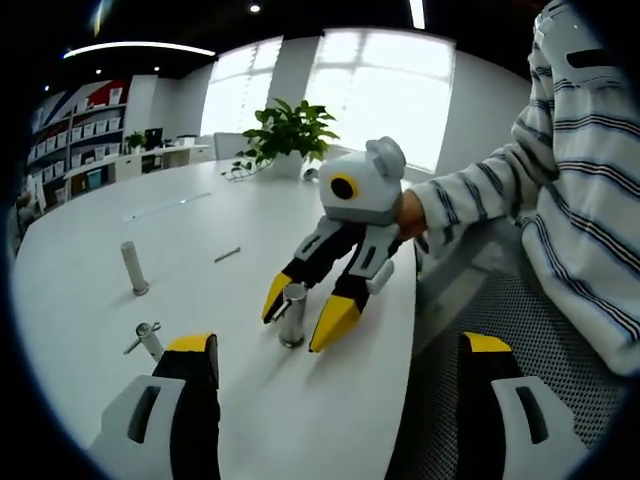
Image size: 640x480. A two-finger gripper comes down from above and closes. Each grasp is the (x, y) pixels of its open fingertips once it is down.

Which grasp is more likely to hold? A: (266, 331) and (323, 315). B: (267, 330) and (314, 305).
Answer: B

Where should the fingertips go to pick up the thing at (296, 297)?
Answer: [[279, 304], [307, 332]]

